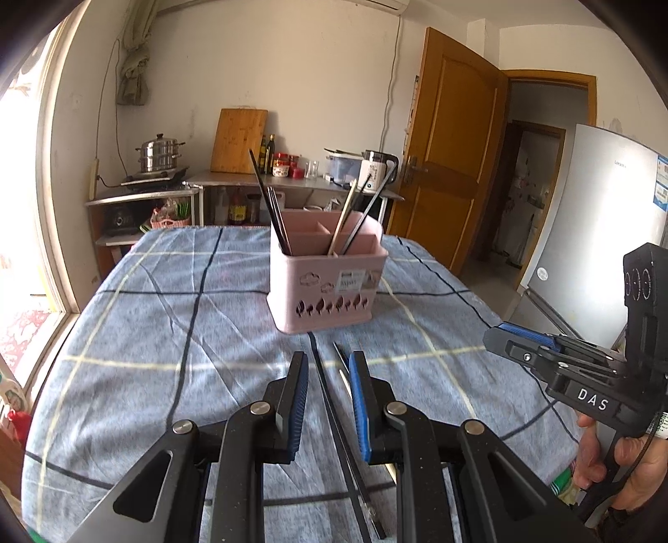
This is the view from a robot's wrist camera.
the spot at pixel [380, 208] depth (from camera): 149 cm
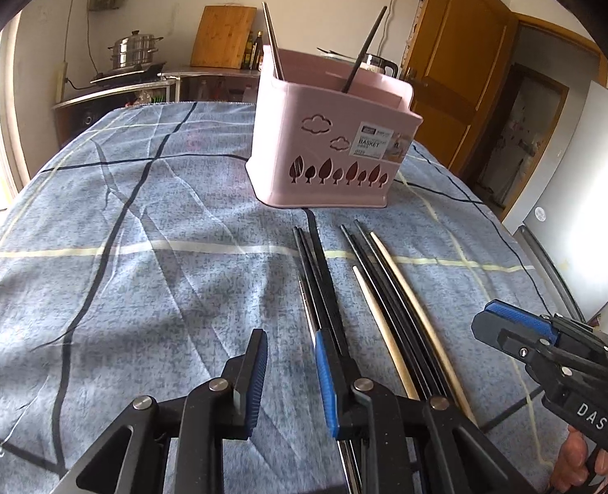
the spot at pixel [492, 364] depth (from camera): 15 cm
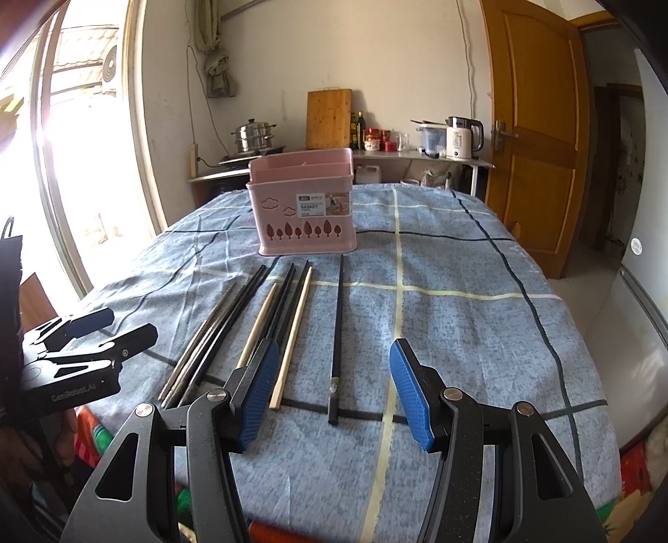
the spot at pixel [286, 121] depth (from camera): 157 cm
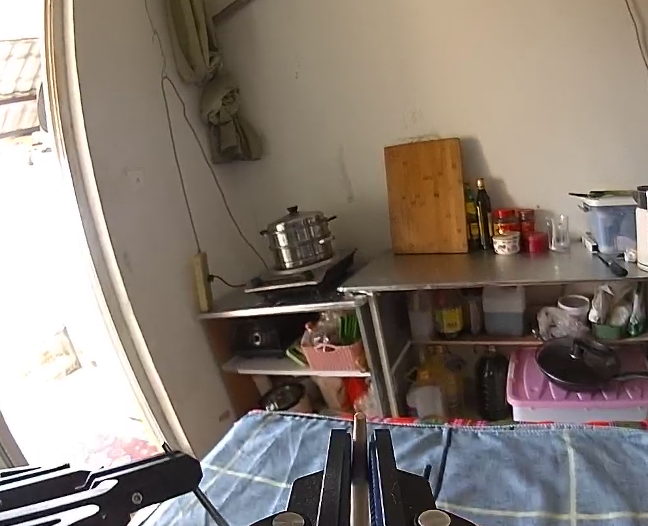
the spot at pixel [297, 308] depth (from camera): 134 cm
